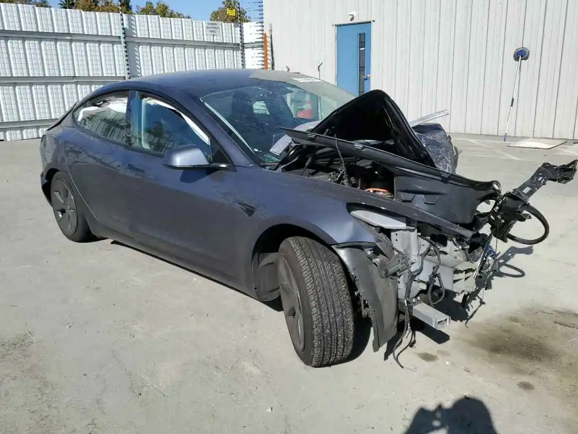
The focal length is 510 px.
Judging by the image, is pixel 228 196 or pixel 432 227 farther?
pixel 228 196

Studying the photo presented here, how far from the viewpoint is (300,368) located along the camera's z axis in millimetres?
2814

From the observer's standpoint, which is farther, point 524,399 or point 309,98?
point 309,98

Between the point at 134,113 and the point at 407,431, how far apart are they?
2833 mm

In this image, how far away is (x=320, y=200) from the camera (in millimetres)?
2610

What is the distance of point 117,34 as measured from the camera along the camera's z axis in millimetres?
12624

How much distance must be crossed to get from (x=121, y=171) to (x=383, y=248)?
7.08ft

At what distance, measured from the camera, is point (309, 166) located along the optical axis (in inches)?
119

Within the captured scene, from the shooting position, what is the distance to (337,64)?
12975 millimetres

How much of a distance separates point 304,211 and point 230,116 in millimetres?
1067

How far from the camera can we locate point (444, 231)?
8.06 feet

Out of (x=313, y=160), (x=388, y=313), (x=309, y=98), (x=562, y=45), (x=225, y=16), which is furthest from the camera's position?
(x=225, y=16)

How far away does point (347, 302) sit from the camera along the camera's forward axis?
259 centimetres

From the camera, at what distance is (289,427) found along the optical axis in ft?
7.77

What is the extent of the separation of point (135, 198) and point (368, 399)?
6.94ft

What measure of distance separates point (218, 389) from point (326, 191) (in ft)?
3.85

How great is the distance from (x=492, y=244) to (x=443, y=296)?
2276 millimetres

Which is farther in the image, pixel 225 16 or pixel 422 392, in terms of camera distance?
pixel 225 16

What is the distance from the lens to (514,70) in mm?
10045

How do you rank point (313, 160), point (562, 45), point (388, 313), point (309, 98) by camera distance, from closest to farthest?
point (388, 313) → point (313, 160) → point (309, 98) → point (562, 45)

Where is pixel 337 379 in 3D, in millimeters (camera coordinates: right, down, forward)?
(259, 864, 2701)

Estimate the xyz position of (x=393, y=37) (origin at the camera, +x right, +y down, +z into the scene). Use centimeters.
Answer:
(239, -410, 1179)

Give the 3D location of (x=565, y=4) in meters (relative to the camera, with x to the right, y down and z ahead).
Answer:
(4.94, -3.79, 9.23)
